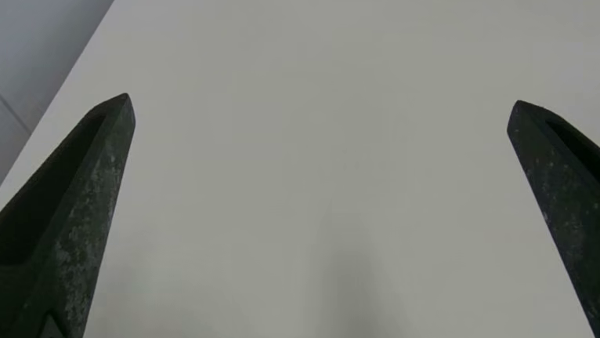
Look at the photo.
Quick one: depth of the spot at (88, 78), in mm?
362
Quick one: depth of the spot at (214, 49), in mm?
354
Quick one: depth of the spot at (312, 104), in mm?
299
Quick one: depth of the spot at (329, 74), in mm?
313
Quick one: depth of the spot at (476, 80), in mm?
286
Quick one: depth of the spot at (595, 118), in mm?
254
